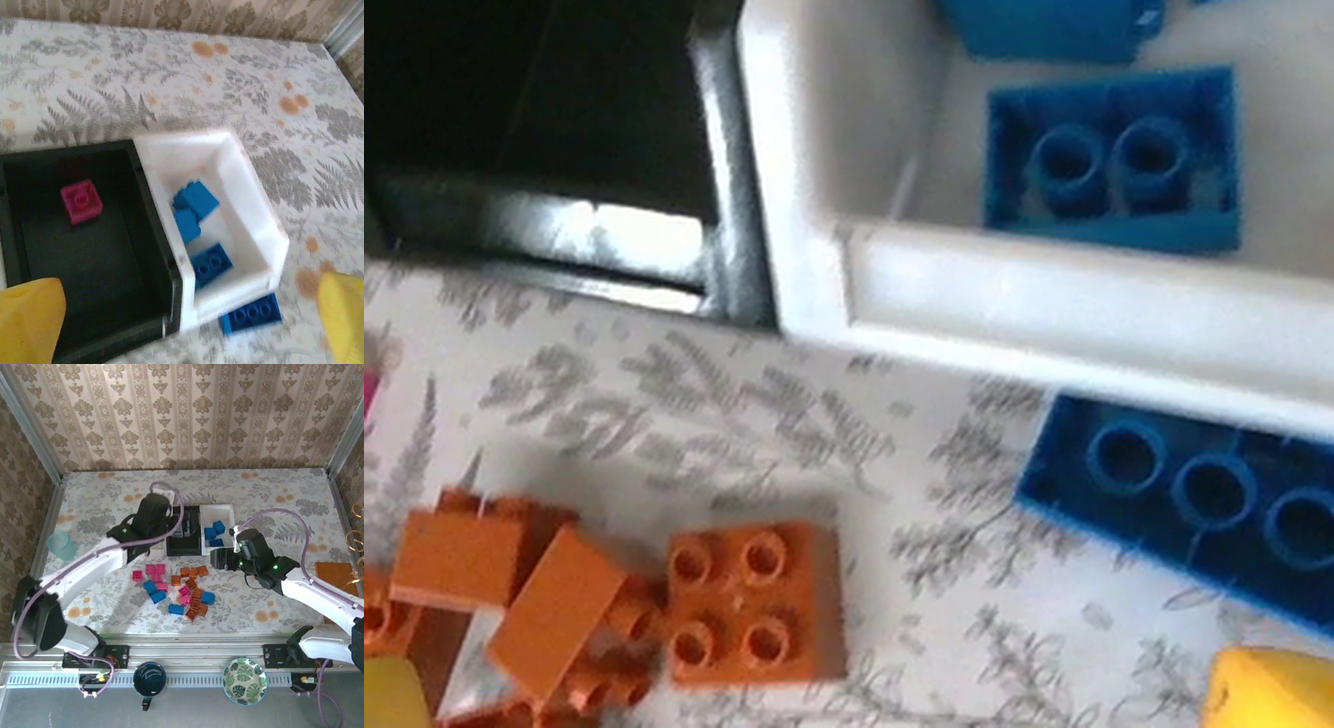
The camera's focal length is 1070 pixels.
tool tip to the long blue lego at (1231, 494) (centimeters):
11.9
